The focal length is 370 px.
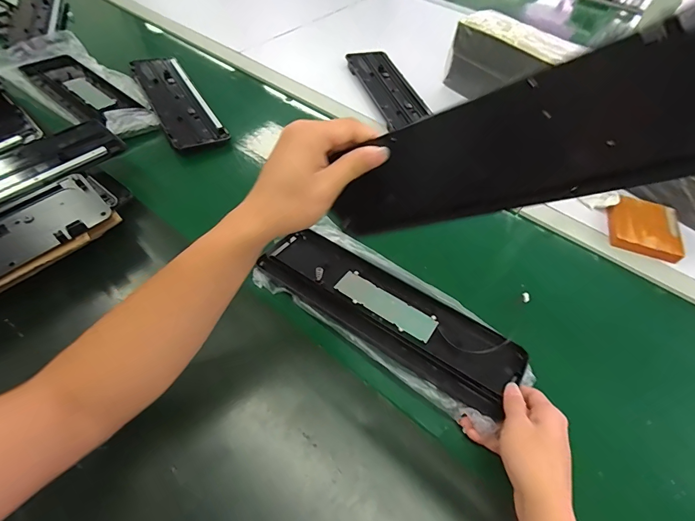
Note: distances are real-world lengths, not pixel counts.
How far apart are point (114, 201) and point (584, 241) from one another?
0.73 m

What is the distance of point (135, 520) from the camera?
1.141 ft

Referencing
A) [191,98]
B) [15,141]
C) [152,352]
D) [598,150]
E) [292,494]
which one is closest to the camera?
[598,150]

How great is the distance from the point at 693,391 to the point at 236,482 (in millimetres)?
528

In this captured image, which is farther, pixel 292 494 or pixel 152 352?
pixel 292 494

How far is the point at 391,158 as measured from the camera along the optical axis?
325mm

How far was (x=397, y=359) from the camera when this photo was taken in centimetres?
45.1

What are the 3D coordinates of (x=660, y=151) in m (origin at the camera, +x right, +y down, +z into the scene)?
(0.196, -0.068, 0.235)

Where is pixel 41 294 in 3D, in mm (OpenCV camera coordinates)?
(-399, 44, 489)

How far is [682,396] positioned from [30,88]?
1198 mm

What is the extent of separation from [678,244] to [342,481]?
60.3 cm

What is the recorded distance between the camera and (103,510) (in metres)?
0.35

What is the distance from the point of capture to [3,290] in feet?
1.51

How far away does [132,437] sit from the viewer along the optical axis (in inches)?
15.78

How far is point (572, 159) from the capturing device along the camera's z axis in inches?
10.45

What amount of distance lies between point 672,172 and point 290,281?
412 millimetres

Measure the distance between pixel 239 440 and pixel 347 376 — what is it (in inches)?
5.35

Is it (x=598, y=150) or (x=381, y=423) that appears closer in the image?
(x=598, y=150)

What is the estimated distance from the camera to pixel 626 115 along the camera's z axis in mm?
228

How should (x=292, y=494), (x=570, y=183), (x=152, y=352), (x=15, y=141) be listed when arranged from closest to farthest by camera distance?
(x=570, y=183) → (x=152, y=352) → (x=292, y=494) → (x=15, y=141)

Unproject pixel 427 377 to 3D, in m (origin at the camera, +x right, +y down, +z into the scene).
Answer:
(0.094, 0.137, 0.439)

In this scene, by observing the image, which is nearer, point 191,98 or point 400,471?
point 400,471

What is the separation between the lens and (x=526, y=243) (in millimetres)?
578
